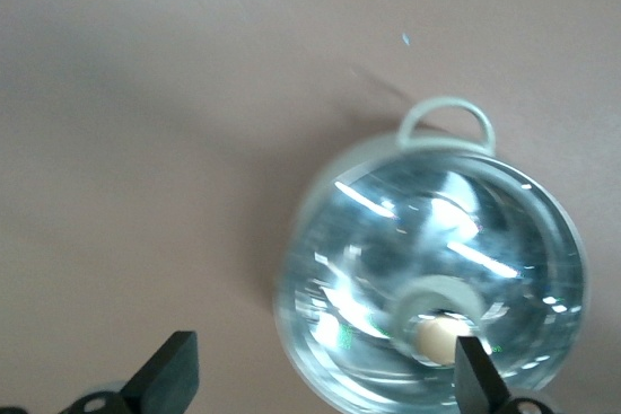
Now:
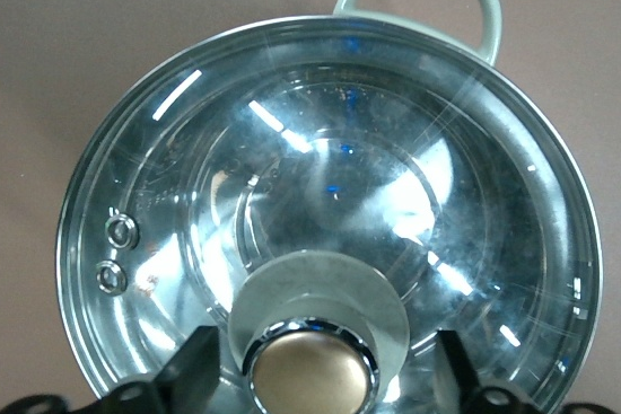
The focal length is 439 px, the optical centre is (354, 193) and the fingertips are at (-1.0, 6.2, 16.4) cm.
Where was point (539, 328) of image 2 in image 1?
[557, 287]
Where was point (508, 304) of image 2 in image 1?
[537, 282]
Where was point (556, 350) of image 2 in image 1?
[571, 297]
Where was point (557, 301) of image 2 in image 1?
[563, 267]
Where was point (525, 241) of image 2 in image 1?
[534, 244]
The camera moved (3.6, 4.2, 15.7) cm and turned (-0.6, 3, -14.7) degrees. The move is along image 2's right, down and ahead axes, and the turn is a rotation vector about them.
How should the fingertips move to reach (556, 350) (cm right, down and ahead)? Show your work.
In image 1: (571, 297)
Lens distortion: small
Without the rotation = (571, 297) rotated by (0.6, -3, 14.7) degrees = (511, 337)
Disparity in x = 511 - 556 = -45 px
Pixels from centre = 511 - 354 = 157 px
Depth = (focal length × move right - pixels from centre × move ahead) / disparity = (439 × 3.6 - 157 × 15.7) / (-45) = (1580.4 - 2464.9) / (-45) = -884.5 / (-45) = 19.7 cm
Right of the camera = (x - centre x) × depth / focal length = (556 - 354) × 19.7 / 439 = 9.1 cm
Down from the camera = (y - centre y) × depth / focal length = (350 - 193) × 19.7 / 439 = 7.0 cm
From the fingertips = (right, down, depth) - fingertips = (9.1, 7.0, 19.7) - (-1.0, 6.2, 16.4) = (10.1, 0.8, 3.3) cm
Between the fingers? no
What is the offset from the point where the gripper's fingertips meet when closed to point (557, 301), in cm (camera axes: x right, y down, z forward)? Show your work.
In image 1: (563, 267)
Lens distortion: small
Without the rotation = (563, 267) rotated by (0.6, -3, 14.7) degrees = (511, 307)
Disparity in x = 511 - 557 = -46 px
Pixels from centre = 511 - 354 = 157 px
Depth = (focal length × move right - pixels from centre × move ahead) / disparity = (439 × 3.6 - 157 × 15.7) / (-46) = (1580.4 - 2464.9) / (-46) = -884.5 / (-46) = 19.2 cm
Right of the camera = (x - centre x) × depth / focal length = (557 - 354) × 19.2 / 439 = 8.9 cm
Down from the camera = (y - centre y) × depth / focal length = (301 - 193) × 19.2 / 439 = 4.7 cm
From the fingertips = (right, down, depth) - fingertips = (8.9, 4.7, 19.2) - (-1.0, 6.2, 16.4) = (9.9, -1.5, 2.8) cm
Between the fingers? no
